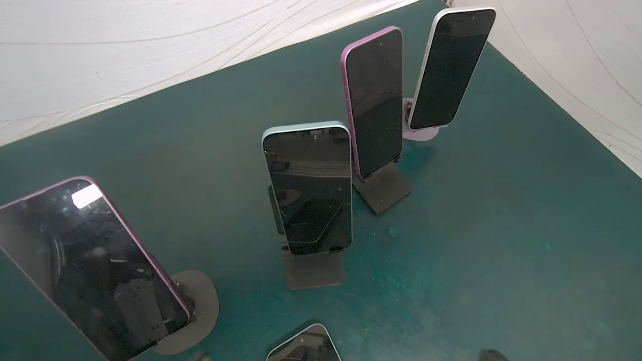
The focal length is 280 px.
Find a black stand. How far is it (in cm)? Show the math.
Position in the image: (387, 187)
Endpoints: (362, 197), (400, 170)
Size in the image = √((400 − 362)² + (197 − 170)²) = 47 px
Real size ≈ 7.0 cm
Distance = focal length × real size ÷ size in the image = 280 × 7.0 ÷ 47 = 41.7 cm
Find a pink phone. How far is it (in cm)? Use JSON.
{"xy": [62, 231], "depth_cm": 20.7}
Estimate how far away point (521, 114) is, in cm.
46.7
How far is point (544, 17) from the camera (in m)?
0.49
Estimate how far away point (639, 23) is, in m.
0.40
